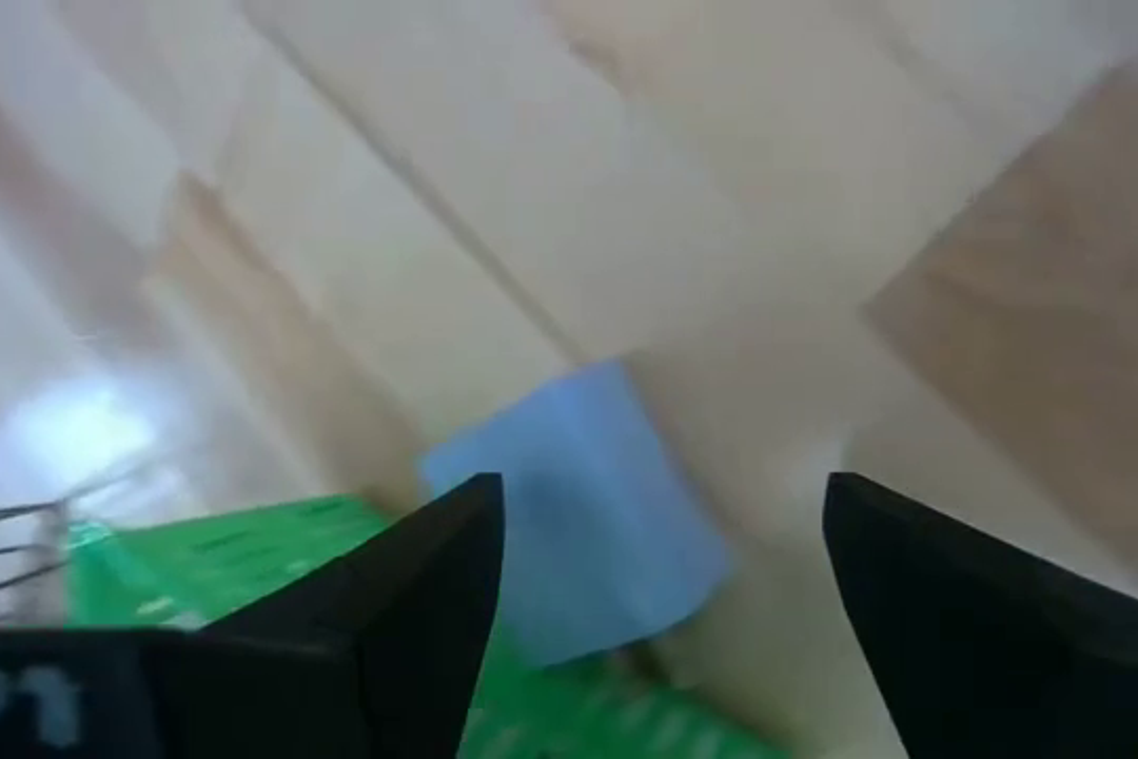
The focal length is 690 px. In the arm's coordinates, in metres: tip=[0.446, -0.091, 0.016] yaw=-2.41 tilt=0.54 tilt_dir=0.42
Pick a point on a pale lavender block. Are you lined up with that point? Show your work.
Pale lavender block: pixel (584, 507)
Going straight down, the gripper lands at: (715, 472)
Gap right in the picture: about -0.019 m
Gap up in the picture: about -0.005 m
Picture right, in the arm's axes = (cos(yaw), sin(yaw)) = (cos(-2.41), sin(-2.41)) = (-0.744, -0.668)
Picture up, in the arm's axes = (-sin(yaw), cos(yaw)) = (0.668, -0.744)
Move = gap right * picture right + gap up * picture up = -0.019 * (-0.744, -0.668) + (-0.005) * (0.668, -0.744) = (0.011, 0.016) m
New position = tip + move = (0.446, -0.091) + (0.011, 0.016) = (0.457, -0.075) m
Distance to move = sqrt(0.011^2 + 0.016^2) = 0.019 m
Lined up (within 0.02 m)? 0.019 < 0.02, so yes
